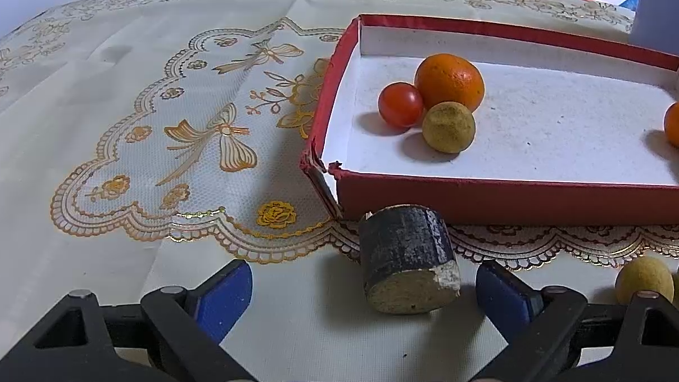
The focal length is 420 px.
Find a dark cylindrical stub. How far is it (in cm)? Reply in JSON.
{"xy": [411, 272], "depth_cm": 13.4}
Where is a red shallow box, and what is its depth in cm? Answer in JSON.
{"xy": [570, 145], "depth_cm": 24.3}
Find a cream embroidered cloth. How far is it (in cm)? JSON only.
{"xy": [117, 150], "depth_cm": 22.9}
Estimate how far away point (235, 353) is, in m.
0.14
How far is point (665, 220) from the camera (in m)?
0.18
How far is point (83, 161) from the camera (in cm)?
21.9
